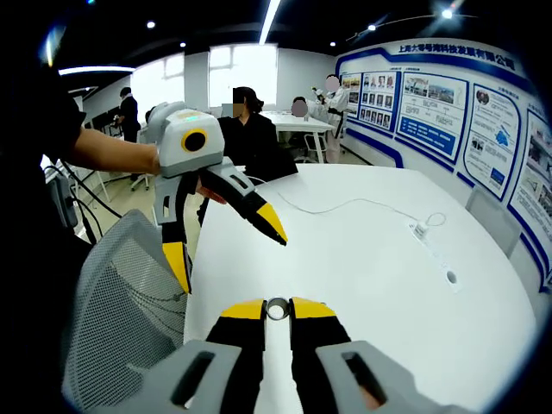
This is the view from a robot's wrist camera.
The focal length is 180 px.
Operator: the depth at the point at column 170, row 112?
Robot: The point at column 170, row 112 appears at a camera distance of 0.15 m.
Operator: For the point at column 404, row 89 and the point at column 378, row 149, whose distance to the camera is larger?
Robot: Between the point at column 404, row 89 and the point at column 378, row 149, the greater distance from the camera belongs to the point at column 378, row 149.
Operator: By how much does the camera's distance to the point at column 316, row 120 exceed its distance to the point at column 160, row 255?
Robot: From the viewpoint, the point at column 316, row 120 is farther than the point at column 160, row 255 by approximately 2.18 m.
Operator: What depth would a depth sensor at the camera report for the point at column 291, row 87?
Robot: The z-distance from the camera to the point at column 291, row 87 is 3.65 m.
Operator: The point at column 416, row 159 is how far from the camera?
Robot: The photo places the point at column 416, row 159 at a depth of 1.92 m.
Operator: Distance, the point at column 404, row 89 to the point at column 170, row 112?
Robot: The point at column 404, row 89 and the point at column 170, row 112 are 3.03 m apart.
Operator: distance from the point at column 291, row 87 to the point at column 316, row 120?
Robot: The distance of the point at column 291, row 87 from the point at column 316, row 120 is about 2.06 m.
